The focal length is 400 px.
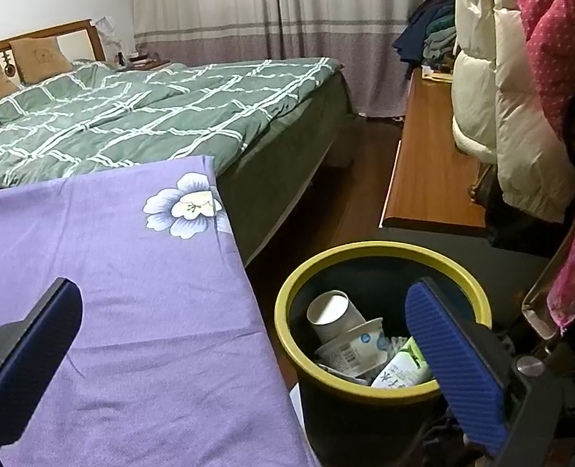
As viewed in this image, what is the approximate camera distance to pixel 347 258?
0.49 meters

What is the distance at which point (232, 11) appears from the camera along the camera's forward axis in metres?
2.90

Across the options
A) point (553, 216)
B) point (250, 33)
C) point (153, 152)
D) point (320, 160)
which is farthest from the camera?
point (250, 33)

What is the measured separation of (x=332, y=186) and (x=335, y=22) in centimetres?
144.8

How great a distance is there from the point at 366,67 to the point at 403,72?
291 mm

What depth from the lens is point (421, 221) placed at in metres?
0.76

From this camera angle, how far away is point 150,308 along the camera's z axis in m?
0.35

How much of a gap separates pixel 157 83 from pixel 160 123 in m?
0.87

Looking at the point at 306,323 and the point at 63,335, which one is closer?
the point at 63,335

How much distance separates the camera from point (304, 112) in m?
1.61

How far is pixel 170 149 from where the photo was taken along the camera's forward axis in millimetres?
1092

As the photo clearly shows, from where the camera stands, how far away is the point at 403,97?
2.79 metres

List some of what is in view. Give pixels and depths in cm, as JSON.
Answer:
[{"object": "bin", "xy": [382, 421], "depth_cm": 37.3}]

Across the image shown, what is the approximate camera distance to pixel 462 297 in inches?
16.82

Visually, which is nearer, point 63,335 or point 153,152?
point 63,335

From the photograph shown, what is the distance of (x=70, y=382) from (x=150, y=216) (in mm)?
257

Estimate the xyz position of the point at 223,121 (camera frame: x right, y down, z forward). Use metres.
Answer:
(-0.216, -0.378, 1.292)

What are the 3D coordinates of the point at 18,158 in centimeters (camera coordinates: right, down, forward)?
(-96.1, -23.8, 116.0)
